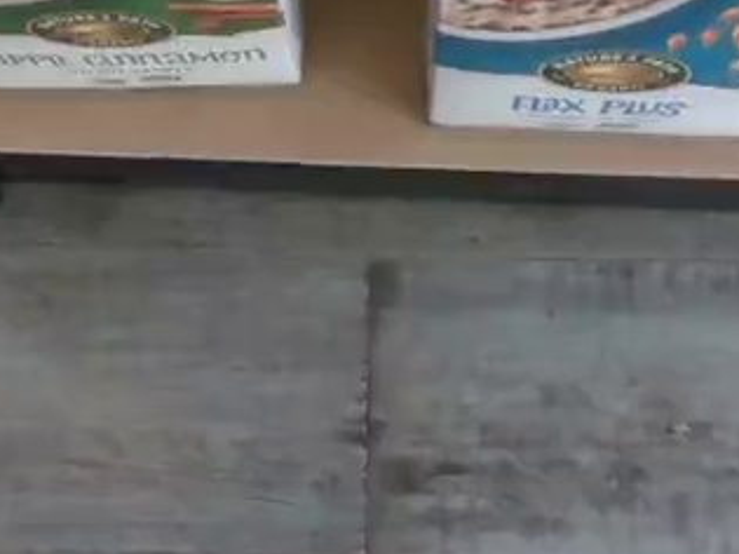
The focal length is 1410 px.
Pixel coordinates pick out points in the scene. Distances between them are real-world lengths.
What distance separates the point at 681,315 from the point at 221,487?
0.217m

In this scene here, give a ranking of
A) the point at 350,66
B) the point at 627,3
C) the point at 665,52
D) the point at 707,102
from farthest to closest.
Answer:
the point at 350,66
the point at 707,102
the point at 665,52
the point at 627,3

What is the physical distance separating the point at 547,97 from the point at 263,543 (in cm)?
24.2

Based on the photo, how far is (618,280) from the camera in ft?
2.064

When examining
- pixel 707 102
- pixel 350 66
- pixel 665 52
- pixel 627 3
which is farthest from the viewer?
pixel 350 66

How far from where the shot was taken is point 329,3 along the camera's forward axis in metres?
0.568

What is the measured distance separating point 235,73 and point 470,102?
0.299 ft

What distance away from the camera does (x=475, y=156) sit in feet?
1.839

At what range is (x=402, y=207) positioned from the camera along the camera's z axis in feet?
2.090

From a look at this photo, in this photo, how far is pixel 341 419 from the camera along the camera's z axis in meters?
0.626

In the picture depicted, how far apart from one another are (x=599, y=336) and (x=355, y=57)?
169 mm

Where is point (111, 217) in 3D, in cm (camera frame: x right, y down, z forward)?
(-11.7, -2.7, 64.1)

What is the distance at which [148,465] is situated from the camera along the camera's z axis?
24.71 inches

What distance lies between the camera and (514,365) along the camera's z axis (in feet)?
2.055

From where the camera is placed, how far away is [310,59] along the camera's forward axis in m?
0.566

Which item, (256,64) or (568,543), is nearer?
(256,64)

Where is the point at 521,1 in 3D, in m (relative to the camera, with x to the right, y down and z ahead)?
(0.046, -0.083, 0.426)

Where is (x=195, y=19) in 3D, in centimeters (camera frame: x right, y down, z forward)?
(-5.9, -8.7, 47.5)

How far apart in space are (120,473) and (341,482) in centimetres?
9.8

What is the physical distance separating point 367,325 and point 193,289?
8.0 cm

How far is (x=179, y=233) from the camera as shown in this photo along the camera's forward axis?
0.639 meters

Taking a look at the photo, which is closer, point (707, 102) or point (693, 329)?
point (707, 102)

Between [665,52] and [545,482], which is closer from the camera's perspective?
[665,52]
